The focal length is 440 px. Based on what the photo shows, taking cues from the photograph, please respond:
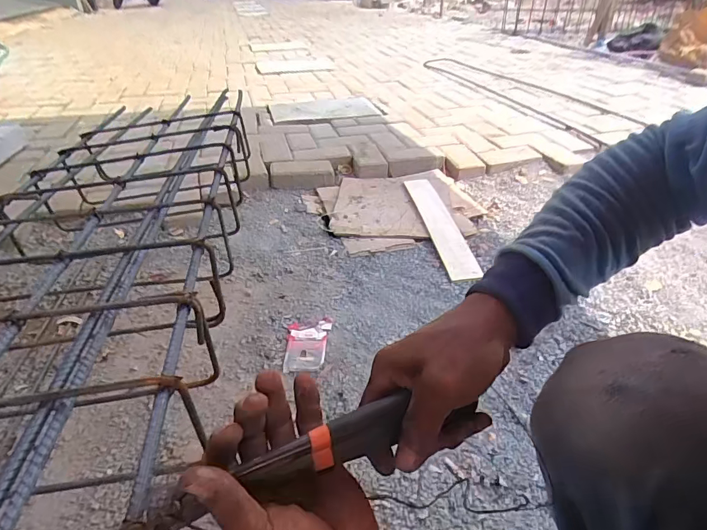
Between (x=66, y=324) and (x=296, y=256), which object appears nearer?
(x=66, y=324)

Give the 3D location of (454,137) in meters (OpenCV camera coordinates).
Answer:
(0.395, -0.498, 1.718)

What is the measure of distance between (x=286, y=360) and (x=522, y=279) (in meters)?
0.600

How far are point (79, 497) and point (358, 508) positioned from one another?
0.543 meters

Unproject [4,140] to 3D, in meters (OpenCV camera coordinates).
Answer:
(-1.162, -0.417, 1.464)

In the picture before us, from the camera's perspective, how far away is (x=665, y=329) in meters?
0.902

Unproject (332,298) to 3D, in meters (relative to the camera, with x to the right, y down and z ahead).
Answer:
(-0.046, 0.075, 0.972)

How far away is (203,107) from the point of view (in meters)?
2.097

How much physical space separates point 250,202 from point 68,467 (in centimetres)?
87.1

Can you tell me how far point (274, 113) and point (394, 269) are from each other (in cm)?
124.6

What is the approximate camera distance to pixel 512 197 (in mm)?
1396

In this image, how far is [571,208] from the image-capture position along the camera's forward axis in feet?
1.084

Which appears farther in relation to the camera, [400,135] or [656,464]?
[400,135]

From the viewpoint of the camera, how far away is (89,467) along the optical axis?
0.665m

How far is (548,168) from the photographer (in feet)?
4.888

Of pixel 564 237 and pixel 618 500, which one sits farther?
pixel 564 237

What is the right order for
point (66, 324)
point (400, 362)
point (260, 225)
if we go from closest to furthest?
point (400, 362), point (66, 324), point (260, 225)

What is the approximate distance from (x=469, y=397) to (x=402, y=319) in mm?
650

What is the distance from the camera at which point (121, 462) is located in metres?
0.669

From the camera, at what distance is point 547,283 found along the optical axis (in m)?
0.313

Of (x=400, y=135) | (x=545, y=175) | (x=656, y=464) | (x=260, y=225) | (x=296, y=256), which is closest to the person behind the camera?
(x=656, y=464)

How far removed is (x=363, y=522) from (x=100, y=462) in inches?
22.48

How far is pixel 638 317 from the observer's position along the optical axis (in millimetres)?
920
